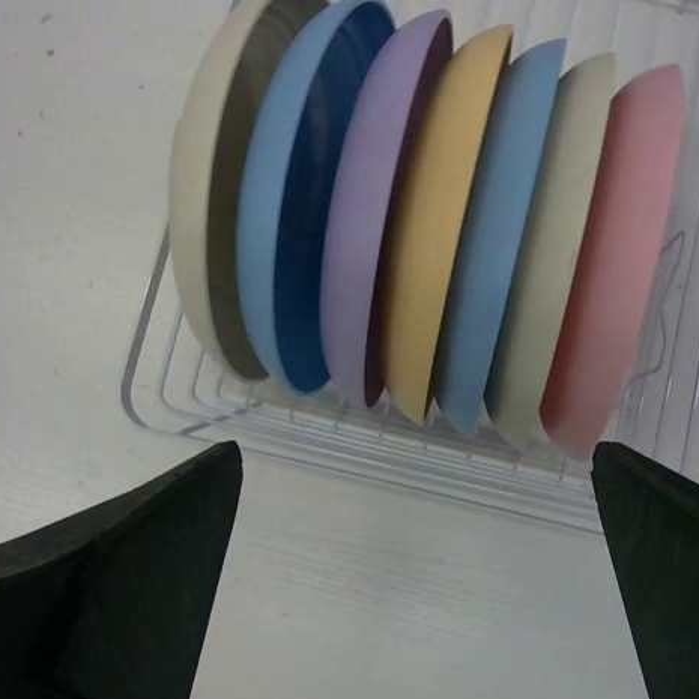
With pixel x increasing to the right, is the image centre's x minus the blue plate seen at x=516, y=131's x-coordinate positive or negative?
Negative.
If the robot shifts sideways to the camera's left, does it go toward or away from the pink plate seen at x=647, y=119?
Away from.
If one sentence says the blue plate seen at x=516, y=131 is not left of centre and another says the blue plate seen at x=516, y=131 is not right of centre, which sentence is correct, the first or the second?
The first.
